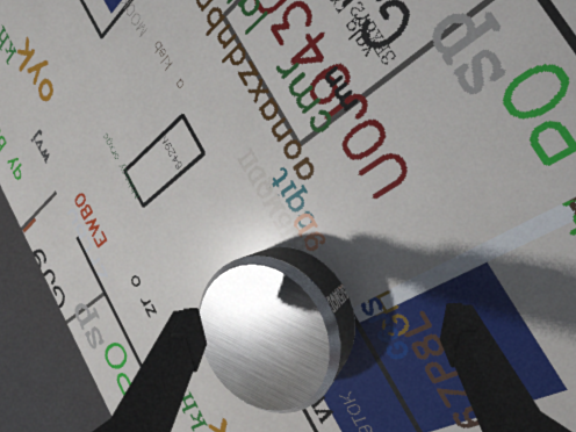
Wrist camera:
[request] How much should the hand move in the plane perpendicular to the gripper's axis to point right at the surface at 491,136 in cm? Tell me briefly.
[reply] Go 7.9 centimeters right and 6.4 centimeters up.
[request] Which of the can located at 276,328 and the surface at 445,411 is closer to the fingertips of the robot arm? Tell me briefly.
[reply] The answer is the can located at 276,328.
[request] I need to know whether the surface at 78,27 is less than 20 centimeters from the hand's fingertips. Answer yes or no.
[reply] no
[request] By how much should the gripper move forward to bring its tips level with the surface at 491,136 in cm? Tell me briefly.
[reply] Roughly 5.3 centimeters.
